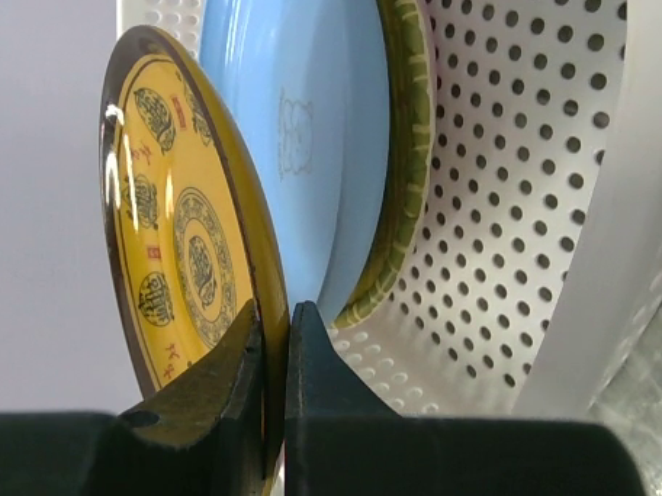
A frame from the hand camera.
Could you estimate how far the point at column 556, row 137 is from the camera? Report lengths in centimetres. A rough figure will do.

Approximately 20 centimetres.

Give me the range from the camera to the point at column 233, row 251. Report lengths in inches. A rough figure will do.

Approximately 6 inches.

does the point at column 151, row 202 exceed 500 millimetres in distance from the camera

No.

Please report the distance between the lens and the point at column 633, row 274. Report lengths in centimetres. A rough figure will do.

Approximately 10 centimetres.

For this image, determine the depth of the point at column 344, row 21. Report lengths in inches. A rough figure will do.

Approximately 6 inches.

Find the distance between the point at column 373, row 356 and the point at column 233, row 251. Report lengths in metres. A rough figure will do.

Approximately 0.14 metres.

